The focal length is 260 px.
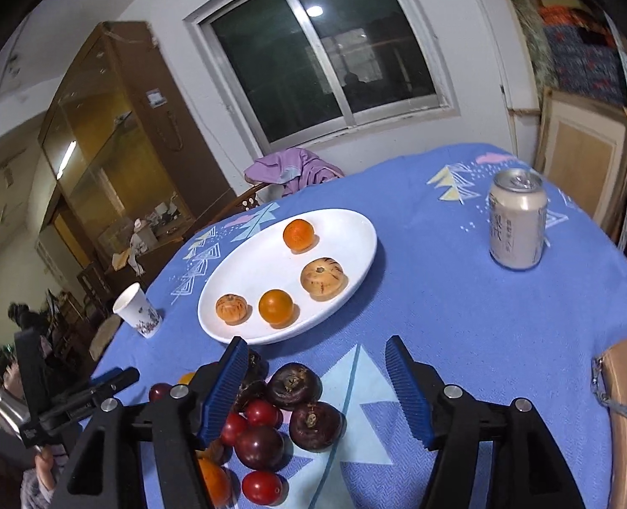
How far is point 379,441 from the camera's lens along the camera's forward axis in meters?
0.148

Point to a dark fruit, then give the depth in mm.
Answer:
(295, 385), 199 mm

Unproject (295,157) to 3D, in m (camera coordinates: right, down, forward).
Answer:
(-0.082, -0.438, 1.111)

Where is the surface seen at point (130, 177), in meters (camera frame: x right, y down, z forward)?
(-1.058, -0.469, 1.191)

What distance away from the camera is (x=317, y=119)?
1385mm

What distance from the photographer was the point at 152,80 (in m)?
0.972

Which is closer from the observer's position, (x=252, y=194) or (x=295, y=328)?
(x=295, y=328)

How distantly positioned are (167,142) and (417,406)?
143.6 cm

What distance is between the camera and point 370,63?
1098 millimetres

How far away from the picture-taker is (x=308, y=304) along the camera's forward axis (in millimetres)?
294

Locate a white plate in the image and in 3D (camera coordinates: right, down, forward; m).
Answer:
(248, 273), at (-0.103, 0.030, 0.407)

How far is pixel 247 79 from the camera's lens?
4.198 feet

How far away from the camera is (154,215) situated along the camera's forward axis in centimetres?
157.3

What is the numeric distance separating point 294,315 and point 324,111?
4.563 ft

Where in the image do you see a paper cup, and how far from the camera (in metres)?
(137, 309), 0.369 metres

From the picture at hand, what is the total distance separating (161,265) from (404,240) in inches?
53.12

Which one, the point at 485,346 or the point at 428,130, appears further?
the point at 428,130

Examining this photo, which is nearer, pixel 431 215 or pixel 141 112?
pixel 431 215

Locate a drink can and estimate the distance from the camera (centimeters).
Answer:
(516, 218), 18.1 centimeters

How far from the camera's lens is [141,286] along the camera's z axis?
1.414 m

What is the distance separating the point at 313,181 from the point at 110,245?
168.9 centimetres
